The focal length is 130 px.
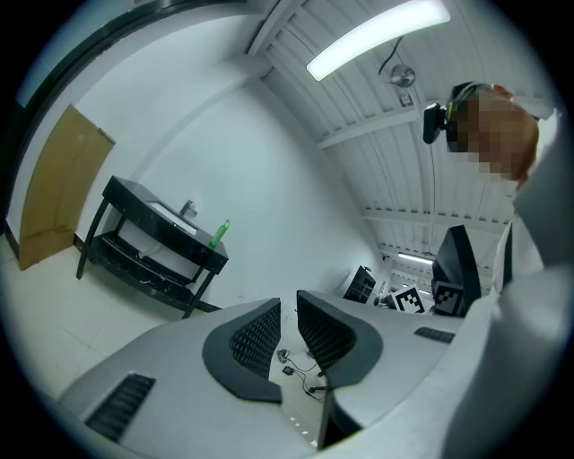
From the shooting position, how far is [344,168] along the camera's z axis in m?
2.17

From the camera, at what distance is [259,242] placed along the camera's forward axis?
157.4cm

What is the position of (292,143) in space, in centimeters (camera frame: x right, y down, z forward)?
(5.4, -110.9, 162.3)

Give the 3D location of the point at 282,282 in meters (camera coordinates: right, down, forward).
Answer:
(-0.082, 0.785, 1.836)

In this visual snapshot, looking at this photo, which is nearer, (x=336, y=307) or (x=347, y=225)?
(x=336, y=307)

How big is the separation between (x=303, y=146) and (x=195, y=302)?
213.2 cm

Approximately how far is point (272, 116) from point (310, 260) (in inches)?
82.10

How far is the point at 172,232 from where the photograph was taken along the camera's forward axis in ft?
2.30

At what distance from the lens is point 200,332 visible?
0.169 feet

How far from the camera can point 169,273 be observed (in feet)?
3.08

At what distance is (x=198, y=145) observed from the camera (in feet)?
3.52

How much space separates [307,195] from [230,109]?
1.43 m

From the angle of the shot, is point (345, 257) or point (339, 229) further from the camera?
point (345, 257)

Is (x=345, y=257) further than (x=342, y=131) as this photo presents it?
Yes

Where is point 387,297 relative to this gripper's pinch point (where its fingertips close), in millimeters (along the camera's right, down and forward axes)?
(184, 82, 101)

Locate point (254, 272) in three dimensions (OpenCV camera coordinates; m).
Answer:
(-0.423, 0.559, 1.587)

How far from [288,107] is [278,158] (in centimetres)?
82.0

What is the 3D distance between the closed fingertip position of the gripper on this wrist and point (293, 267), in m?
1.86

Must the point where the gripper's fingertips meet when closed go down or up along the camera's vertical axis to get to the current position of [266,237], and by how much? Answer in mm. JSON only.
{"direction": "down", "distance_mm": 62}

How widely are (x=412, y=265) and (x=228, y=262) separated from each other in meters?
5.18

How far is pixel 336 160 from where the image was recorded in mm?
2090

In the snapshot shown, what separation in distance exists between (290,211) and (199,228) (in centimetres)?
107.3

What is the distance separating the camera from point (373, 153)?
5.251ft

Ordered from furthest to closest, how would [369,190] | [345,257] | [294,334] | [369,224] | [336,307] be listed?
[369,224] > [345,257] > [369,190] > [294,334] > [336,307]

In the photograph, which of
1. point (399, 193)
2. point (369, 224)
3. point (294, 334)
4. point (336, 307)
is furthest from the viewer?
point (369, 224)

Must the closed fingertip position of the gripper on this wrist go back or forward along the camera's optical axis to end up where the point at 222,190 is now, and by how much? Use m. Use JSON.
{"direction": "forward", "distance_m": 1.171}

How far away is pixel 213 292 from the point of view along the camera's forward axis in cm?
134.2
